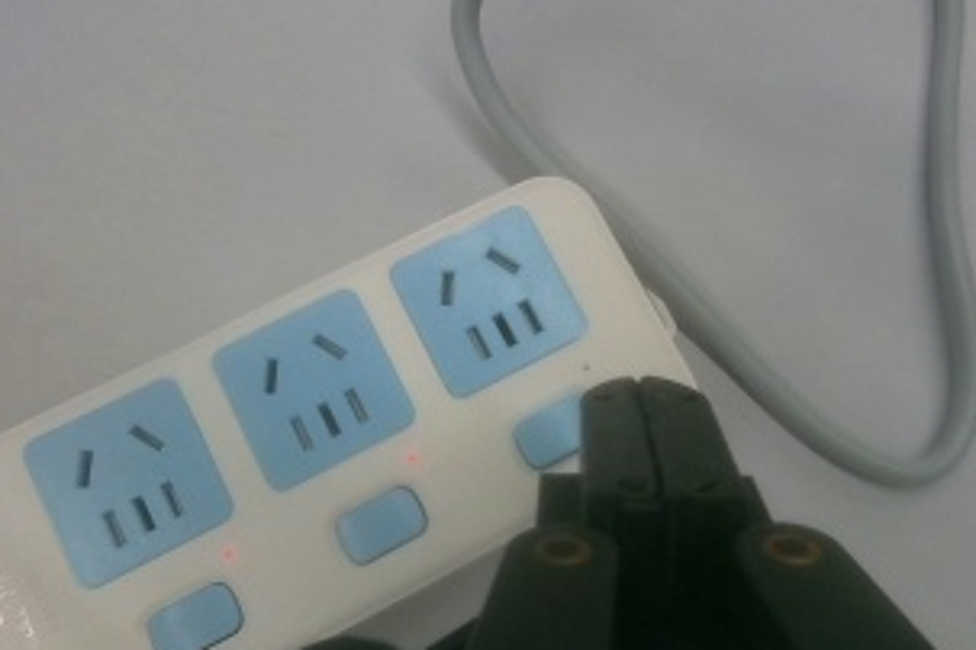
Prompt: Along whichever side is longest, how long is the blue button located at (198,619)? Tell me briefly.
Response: Best guess, 18 mm.

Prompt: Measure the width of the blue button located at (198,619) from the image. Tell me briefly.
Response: About 11 mm, judging by the image.

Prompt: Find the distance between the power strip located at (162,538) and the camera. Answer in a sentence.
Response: That's 144 mm.

